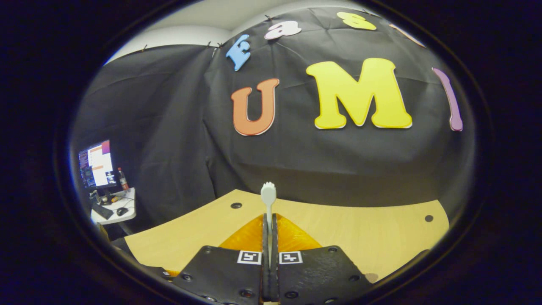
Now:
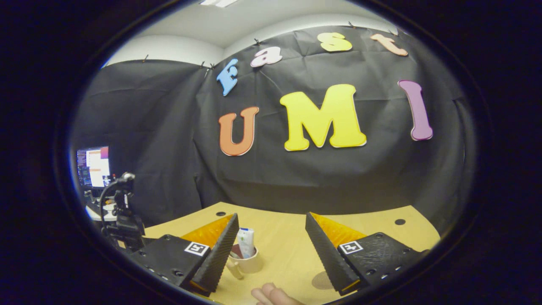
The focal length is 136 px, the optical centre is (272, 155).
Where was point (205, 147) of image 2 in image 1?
[216, 128]
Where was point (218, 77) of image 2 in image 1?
[228, 53]
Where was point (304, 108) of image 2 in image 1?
[338, 78]
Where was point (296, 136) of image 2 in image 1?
[329, 111]
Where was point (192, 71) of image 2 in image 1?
[197, 51]
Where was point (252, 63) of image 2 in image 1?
[266, 36]
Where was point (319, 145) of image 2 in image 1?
[359, 123]
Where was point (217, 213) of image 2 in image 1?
[232, 204]
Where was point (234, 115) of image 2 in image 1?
[249, 89]
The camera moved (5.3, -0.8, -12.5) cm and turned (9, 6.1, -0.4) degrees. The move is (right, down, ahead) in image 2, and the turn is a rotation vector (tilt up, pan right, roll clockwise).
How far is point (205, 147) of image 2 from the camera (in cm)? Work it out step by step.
Same point in image 1: (216, 128)
Lens distortion: too large to triangulate
Depth by eye ≈ 90.0 cm
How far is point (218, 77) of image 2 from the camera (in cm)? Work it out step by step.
Same point in image 1: (228, 53)
Lens distortion: too large to triangulate
Depth by eye ≈ 93.0 cm
